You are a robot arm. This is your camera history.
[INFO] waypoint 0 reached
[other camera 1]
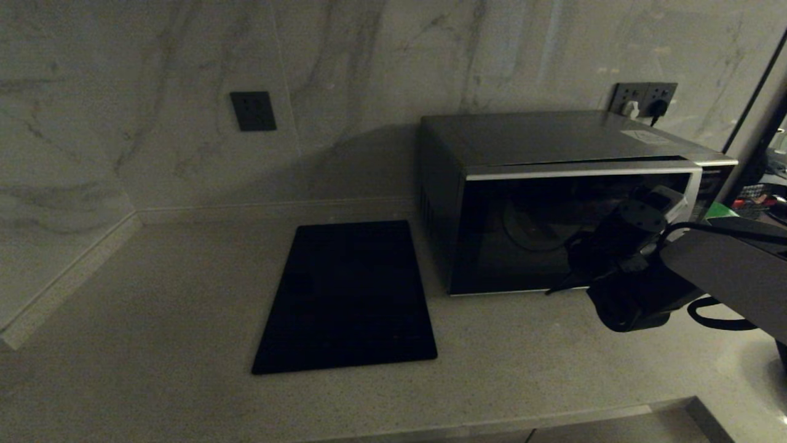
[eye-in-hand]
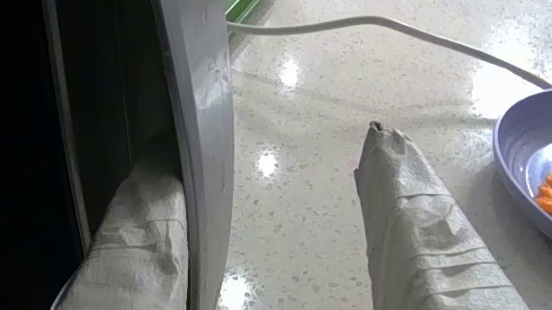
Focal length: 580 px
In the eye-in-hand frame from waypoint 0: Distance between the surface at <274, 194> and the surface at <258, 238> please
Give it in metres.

0.040

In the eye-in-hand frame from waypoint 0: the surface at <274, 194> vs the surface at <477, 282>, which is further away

surface at <274, 194>

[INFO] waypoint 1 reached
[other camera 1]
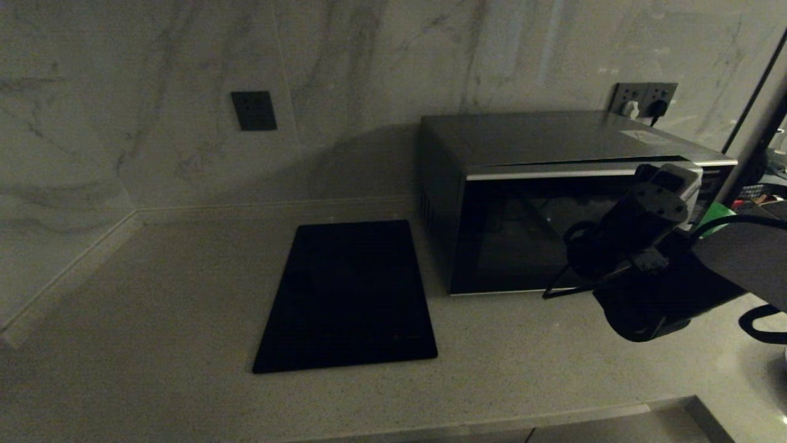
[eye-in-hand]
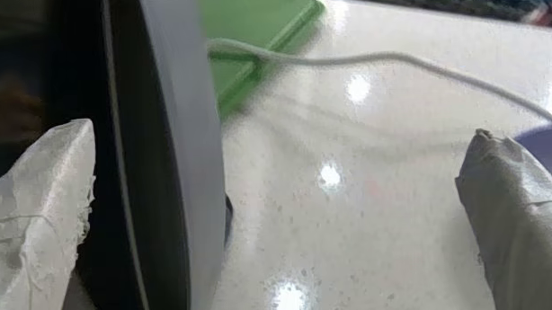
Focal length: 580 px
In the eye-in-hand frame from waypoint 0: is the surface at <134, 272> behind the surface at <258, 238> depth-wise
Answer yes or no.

no

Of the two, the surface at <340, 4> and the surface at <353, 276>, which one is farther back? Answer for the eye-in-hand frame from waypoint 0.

surface at <340, 4>

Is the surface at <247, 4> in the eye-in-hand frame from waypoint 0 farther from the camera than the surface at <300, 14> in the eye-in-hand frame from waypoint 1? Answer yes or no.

no

